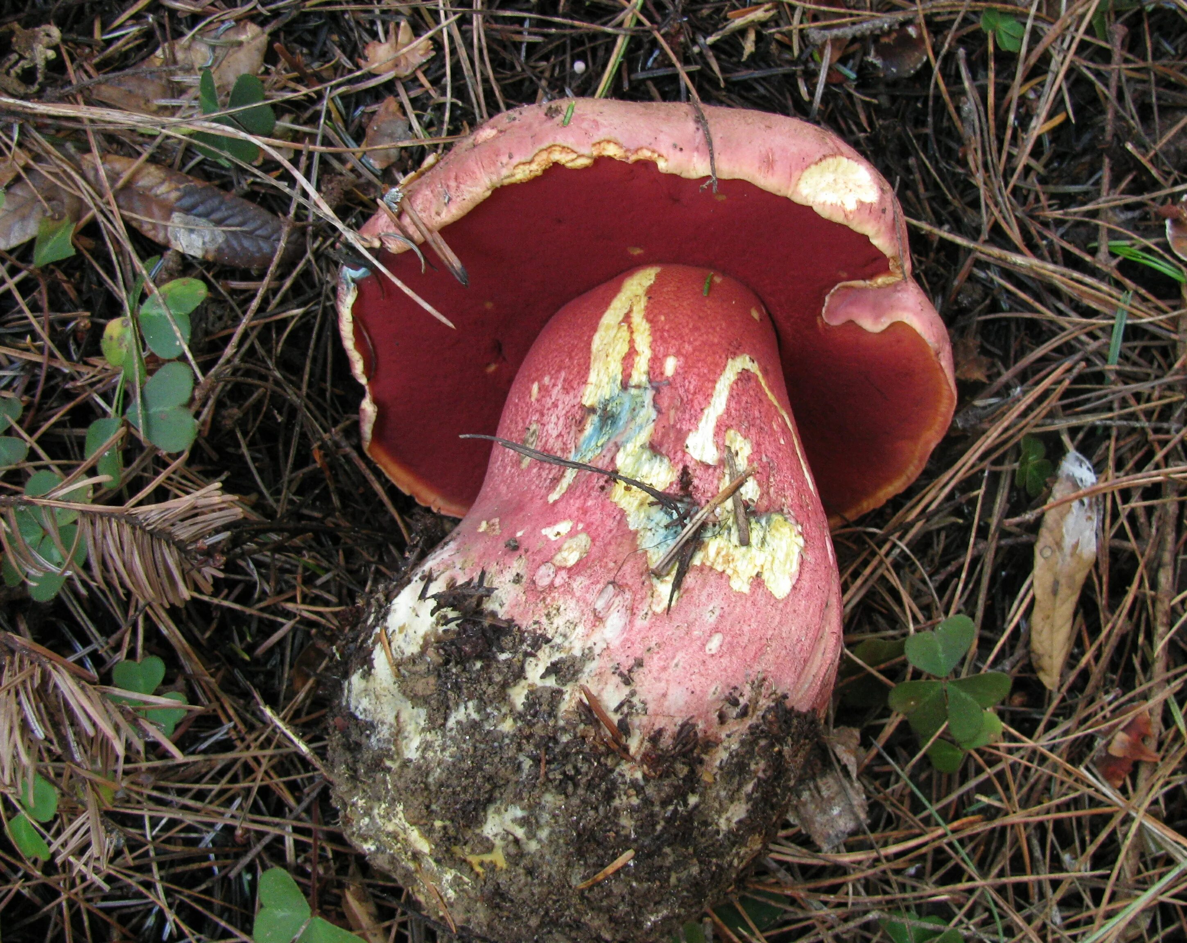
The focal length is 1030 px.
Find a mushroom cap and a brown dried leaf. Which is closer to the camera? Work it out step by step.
Mushroom cap: at (628, 218), depth ≈ 22.9 cm
Brown dried leaf: at (1061, 566), depth ≈ 27.7 cm
Depths: 22.9 < 27.7
Closer to the camera: mushroom cap
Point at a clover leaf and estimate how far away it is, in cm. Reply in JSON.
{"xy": [238, 120], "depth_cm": 26.6}
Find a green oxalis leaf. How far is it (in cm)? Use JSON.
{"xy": [950, 694], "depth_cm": 26.1}
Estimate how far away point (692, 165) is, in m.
0.206
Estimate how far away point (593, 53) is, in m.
0.285
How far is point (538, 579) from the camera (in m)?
0.212
